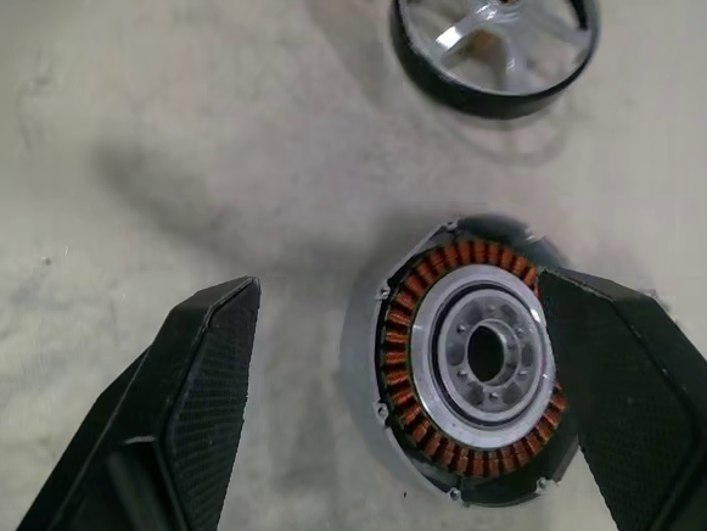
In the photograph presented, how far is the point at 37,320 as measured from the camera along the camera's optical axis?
134 millimetres

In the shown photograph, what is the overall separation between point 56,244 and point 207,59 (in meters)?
0.081

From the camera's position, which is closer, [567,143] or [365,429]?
[365,429]

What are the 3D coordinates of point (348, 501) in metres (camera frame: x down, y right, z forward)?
(0.076, -0.001, 0.154)

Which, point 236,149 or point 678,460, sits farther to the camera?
point 236,149

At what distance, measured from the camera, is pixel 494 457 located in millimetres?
154

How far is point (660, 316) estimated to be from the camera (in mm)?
72

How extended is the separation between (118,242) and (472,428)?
12.5cm

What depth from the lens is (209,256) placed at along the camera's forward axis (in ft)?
0.509

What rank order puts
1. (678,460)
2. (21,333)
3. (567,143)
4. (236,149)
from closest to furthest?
1. (678,460)
2. (21,333)
3. (236,149)
4. (567,143)

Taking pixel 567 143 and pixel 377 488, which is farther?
pixel 567 143

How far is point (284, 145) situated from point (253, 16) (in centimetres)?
5.3

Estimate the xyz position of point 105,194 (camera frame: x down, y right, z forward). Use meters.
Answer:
(-0.022, -0.077, 0.147)

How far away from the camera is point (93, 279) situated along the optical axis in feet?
0.464

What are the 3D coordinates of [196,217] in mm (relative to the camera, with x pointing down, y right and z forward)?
(-16, -51, 156)

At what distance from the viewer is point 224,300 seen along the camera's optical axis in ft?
0.277

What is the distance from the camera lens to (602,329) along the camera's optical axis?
0.077 meters

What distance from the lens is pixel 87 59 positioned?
0.152 metres

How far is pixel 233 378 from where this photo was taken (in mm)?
84

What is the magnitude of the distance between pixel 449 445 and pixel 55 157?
0.150m

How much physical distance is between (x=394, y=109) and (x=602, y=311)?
0.140 meters

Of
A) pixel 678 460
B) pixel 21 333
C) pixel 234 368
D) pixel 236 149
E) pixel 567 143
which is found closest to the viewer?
pixel 678 460

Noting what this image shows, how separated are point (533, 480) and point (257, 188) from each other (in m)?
0.138
